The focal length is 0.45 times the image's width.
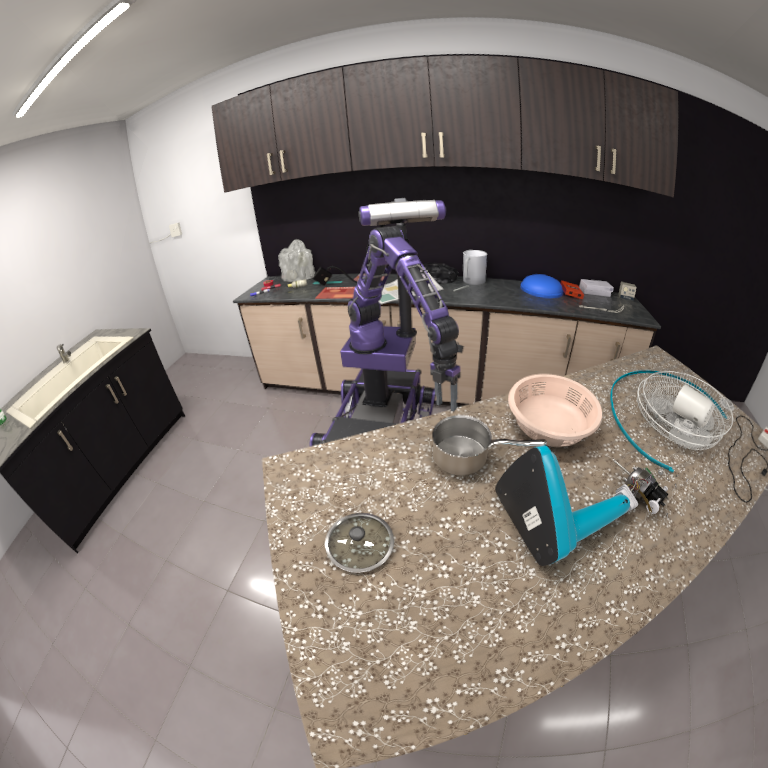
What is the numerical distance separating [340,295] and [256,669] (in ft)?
6.78

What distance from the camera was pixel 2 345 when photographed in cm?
139.9

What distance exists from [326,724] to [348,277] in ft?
7.43

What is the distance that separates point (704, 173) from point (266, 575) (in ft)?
11.63

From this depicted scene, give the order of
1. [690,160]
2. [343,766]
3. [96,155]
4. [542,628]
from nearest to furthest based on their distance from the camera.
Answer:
[343,766] → [542,628] → [690,160] → [96,155]

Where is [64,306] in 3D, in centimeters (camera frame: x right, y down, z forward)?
(-256.2, -62.1, 191.9)

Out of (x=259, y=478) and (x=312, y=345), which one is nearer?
(x=259, y=478)

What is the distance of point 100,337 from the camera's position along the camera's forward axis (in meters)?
2.05

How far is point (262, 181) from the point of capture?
183.3cm

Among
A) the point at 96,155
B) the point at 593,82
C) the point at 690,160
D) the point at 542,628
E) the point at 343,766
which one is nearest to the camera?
the point at 343,766

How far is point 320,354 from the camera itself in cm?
236.8

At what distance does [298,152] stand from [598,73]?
5.680 feet

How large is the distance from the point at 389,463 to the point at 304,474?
26.7 centimetres

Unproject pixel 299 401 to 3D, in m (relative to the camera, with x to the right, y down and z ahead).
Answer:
(-0.641, 0.133, 2.595)

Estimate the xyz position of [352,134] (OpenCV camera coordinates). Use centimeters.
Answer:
(-17.2, -136.6, 156.9)

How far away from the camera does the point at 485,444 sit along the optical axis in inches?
41.36

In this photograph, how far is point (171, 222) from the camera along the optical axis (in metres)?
2.52

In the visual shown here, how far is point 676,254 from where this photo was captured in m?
1.68

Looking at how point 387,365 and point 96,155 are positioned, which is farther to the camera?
point 96,155

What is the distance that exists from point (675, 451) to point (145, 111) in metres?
4.20

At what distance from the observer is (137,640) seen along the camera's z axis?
1.09 meters

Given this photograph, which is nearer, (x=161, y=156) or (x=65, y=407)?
(x=65, y=407)

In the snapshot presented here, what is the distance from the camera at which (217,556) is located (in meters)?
1.55
